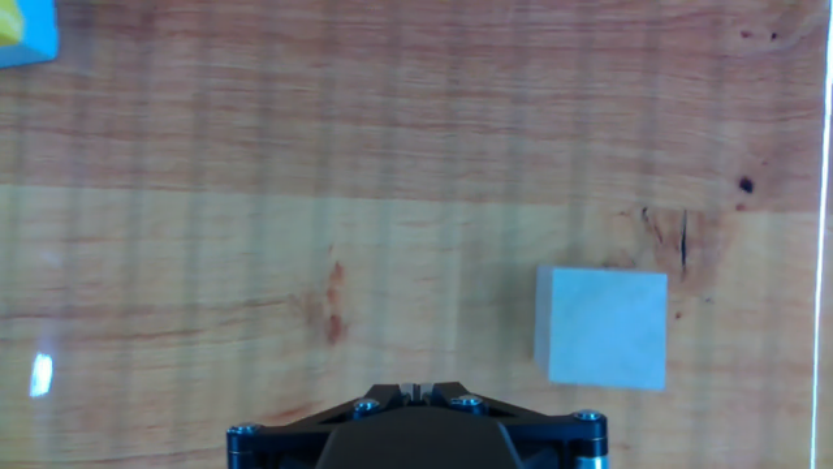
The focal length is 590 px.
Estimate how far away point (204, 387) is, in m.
0.375
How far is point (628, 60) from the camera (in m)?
0.365
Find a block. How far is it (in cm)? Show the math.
Pixel: (600, 306)
Edge pixels: (597, 385), (604, 269)
Apparent size = √((604 − 597)² + (385 − 269)²) = 116 px
True size ≈ 5.9 cm
Distance = focal length × true size ÷ apparent size = 590 × 5.9 ÷ 116 = 30.0 cm
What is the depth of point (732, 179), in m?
0.362
